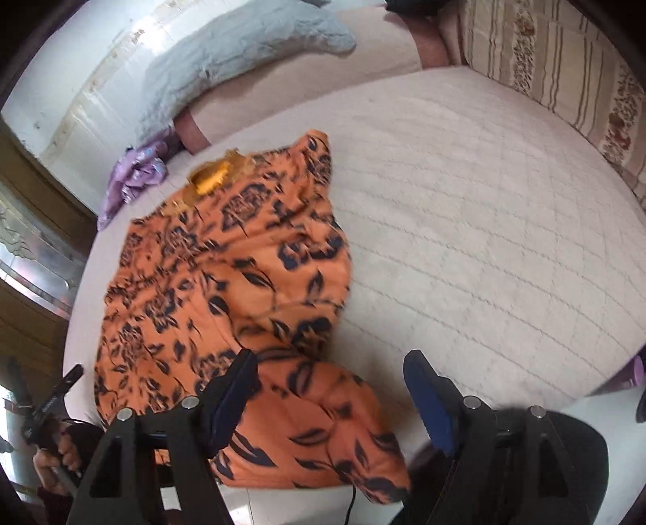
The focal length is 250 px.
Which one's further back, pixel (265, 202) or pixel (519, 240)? Pixel (265, 202).
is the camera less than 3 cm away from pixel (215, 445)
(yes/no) No.
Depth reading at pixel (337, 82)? 46.3 cm.
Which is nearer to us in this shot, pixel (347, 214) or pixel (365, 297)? Pixel (365, 297).
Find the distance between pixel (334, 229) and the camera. 22.3 cm.
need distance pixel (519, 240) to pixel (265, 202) 27.5 cm.
